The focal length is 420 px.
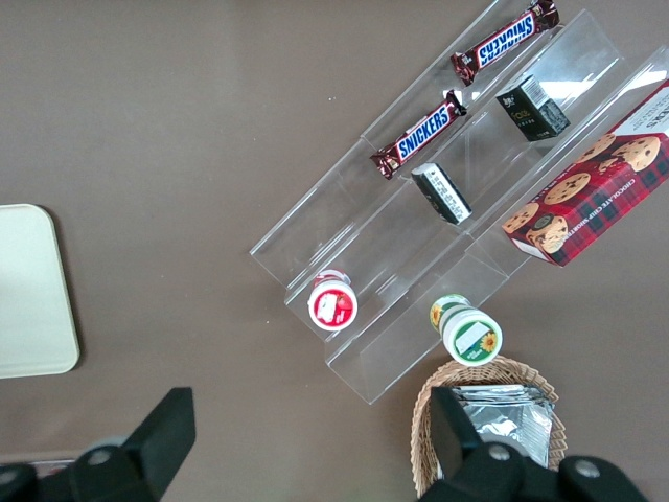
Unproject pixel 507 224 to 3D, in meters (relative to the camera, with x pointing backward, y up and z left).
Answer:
(-0.443, 0.025, -0.177)

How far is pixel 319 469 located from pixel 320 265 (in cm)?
33.0

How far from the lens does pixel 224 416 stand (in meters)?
0.642

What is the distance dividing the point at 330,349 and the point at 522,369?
0.911 feet

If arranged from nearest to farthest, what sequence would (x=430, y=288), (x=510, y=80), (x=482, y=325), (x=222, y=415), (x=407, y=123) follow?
1. (x=482, y=325)
2. (x=430, y=288)
3. (x=510, y=80)
4. (x=407, y=123)
5. (x=222, y=415)

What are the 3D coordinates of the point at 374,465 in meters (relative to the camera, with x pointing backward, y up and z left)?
(-0.659, -0.345, -0.053)

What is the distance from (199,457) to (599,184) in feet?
2.140

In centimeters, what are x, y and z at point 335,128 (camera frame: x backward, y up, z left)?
(-58.1, 16.8, 0.8)

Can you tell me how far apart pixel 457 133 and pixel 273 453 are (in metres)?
0.554

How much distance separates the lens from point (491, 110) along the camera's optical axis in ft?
1.847

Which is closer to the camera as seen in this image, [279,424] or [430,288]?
[430,288]

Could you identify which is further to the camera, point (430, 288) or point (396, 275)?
point (396, 275)

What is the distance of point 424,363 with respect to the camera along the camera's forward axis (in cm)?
64.4

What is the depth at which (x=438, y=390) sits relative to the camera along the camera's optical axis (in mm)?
140

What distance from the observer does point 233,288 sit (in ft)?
2.014

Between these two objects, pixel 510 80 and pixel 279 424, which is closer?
pixel 510 80

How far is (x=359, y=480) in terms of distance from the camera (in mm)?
661

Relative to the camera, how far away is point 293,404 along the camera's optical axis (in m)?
0.641

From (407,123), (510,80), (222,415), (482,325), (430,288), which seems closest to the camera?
(482,325)

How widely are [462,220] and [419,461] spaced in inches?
14.71

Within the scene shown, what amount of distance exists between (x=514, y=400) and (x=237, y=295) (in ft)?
1.383

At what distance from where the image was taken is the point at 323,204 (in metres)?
0.595

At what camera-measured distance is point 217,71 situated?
0.563 m
